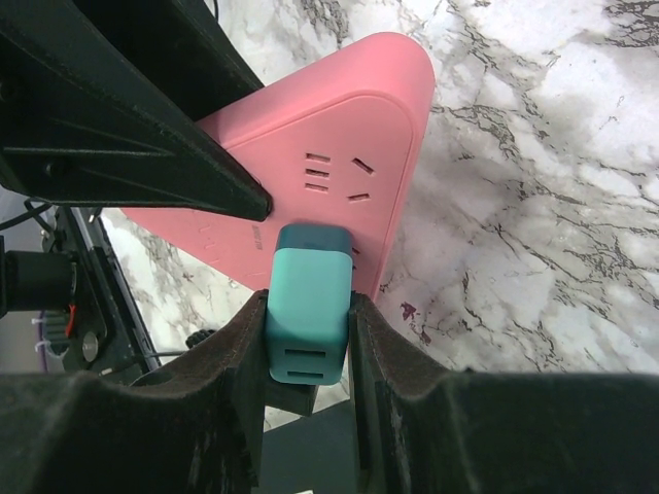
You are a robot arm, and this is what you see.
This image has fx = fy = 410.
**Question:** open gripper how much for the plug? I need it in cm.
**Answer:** 2.5 cm.

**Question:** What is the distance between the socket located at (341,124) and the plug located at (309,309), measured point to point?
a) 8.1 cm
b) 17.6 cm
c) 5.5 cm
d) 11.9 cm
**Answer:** c

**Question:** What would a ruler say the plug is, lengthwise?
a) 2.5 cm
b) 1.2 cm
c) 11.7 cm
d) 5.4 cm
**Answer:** d

